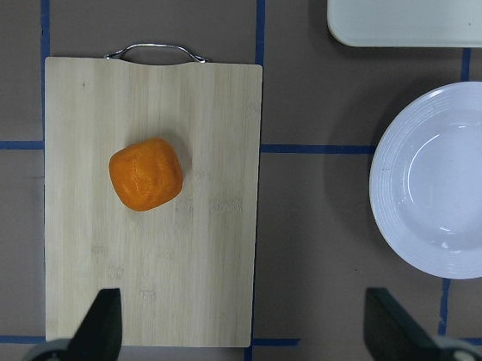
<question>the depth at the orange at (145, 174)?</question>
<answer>~15.3 in</answer>
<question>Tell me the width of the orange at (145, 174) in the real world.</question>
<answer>~2.7 in</answer>
